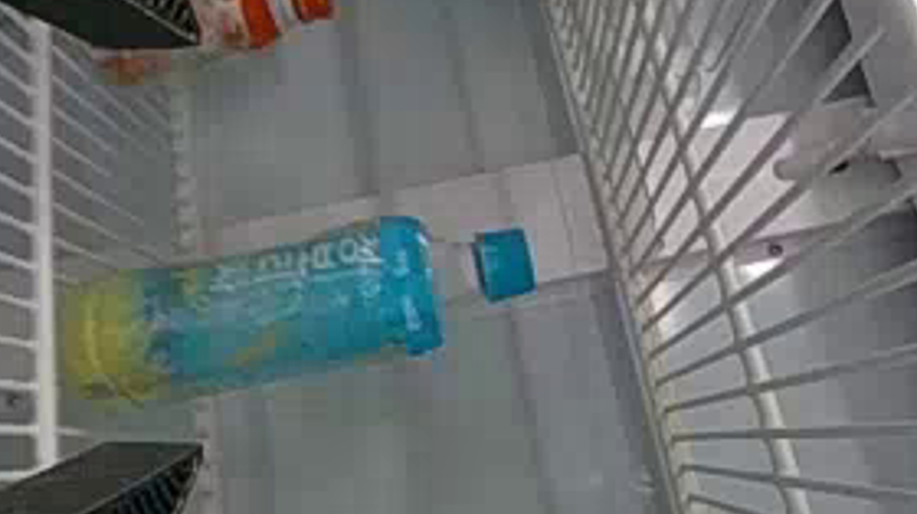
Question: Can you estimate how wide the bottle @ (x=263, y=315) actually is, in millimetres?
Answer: 57 millimetres

